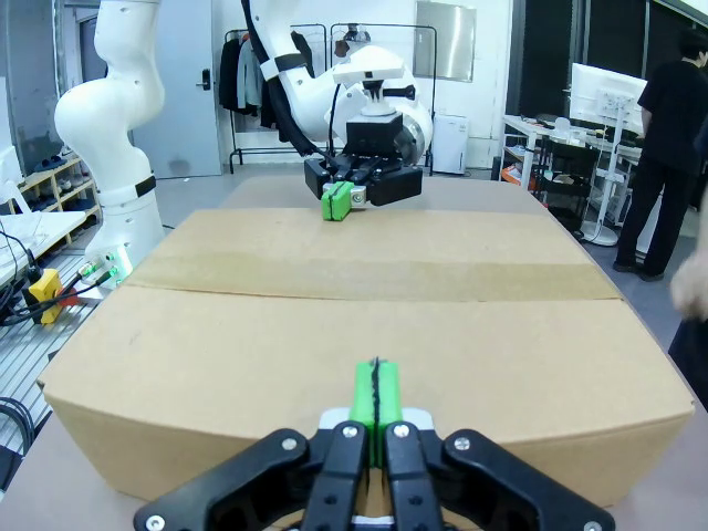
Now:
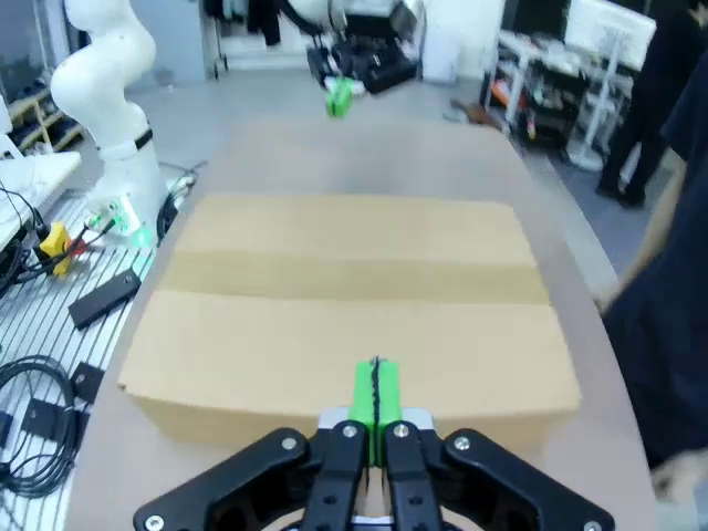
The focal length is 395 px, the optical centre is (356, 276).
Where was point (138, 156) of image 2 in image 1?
[139, 203]
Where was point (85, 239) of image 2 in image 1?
[77, 288]
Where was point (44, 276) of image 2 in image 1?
[31, 323]
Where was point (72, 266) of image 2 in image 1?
[61, 317]
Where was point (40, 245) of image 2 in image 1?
[29, 287]
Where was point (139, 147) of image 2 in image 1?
[140, 195]
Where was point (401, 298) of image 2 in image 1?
[430, 295]
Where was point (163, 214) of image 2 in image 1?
hidden
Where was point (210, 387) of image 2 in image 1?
[155, 393]
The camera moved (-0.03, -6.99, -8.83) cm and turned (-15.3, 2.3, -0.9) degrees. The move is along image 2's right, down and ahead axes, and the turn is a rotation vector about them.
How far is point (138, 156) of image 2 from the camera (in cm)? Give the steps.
In image 1: (139, 203)
Lens distortion: too large to triangulate
Depth ≈ 64.3 cm
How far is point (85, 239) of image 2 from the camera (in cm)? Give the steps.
In image 1: (77, 288)
Lens distortion: too large to triangulate
Depth ≈ 67.9 cm
